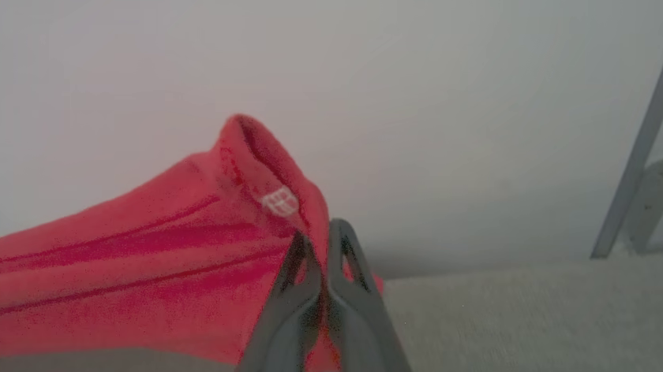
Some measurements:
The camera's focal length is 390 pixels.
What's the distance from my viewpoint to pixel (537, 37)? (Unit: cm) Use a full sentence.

The camera sees pixel (537, 37) at a depth of 27.9 cm.

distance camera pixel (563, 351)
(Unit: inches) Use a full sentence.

The camera is separated from pixel (563, 351) by 8.7 in.

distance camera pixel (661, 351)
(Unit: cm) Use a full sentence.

The range from the camera to pixel (661, 351) is 21.1 cm.

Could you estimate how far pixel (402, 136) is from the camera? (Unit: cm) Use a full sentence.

Along the camera's viewing axis, pixel (402, 136) is 33.4 cm out.

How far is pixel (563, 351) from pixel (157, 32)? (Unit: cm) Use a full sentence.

The straight-line distance between pixel (563, 351) and pixel (157, 32) is 32.4 cm.

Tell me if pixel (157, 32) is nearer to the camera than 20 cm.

No

